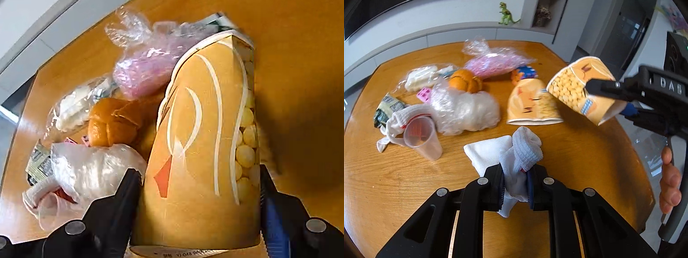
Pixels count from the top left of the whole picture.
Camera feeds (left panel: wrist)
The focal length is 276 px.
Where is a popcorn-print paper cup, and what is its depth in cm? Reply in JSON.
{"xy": [205, 144], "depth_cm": 9.3}
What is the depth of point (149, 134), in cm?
30.7
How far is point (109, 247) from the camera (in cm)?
6.9
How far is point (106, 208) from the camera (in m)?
0.085
